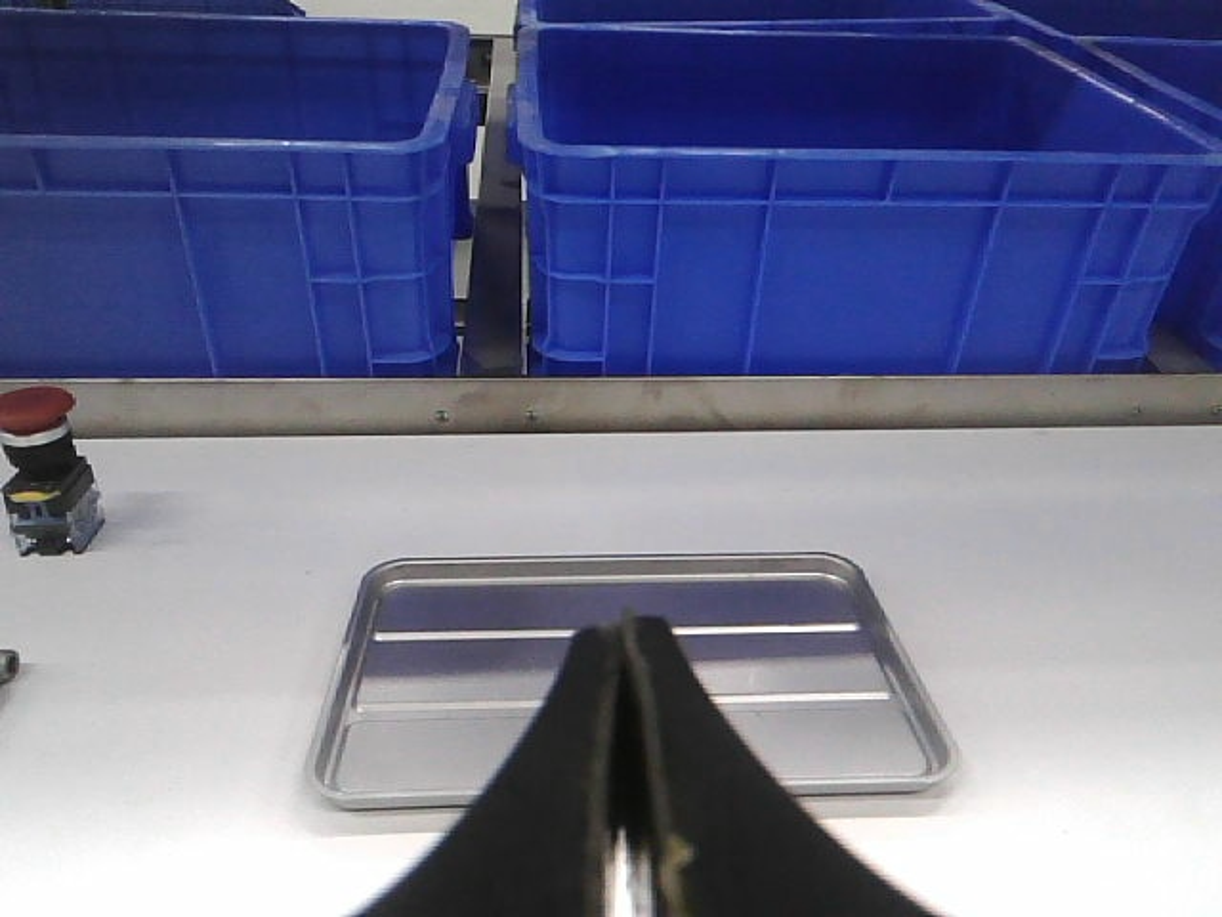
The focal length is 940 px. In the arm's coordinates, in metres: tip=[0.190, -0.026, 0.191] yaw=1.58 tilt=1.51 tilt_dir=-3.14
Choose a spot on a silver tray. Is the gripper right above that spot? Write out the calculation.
Silver tray: pixel (455, 644)
Where the gripper would land: below the picture
Offset right in the picture ≈ -0.064 m
Offset up in the picture ≈ 0.243 m
Picture right, in the arm's axes = (cos(yaw), sin(yaw)) = (cos(1.58), sin(1.58)) = (-0.009, 1.000)
Picture up, in the arm's axes = (-sin(yaw), cos(yaw)) = (-1.000, -0.009)
Move = offset right · picture right + offset up · picture up = -0.064 · (-0.009, 1.000) + 0.243 · (-1.000, -0.009) = (-0.242, -0.066) m
Target = tip + move = (0.190, -0.026) + (-0.242, -0.066) = (-0.052, -0.092) m
Distance to move = √((-0.242)² + (-0.066)²) = 0.251 m
Lined up (within 0.02 m)? 0.251 ≥ 0.02, so no
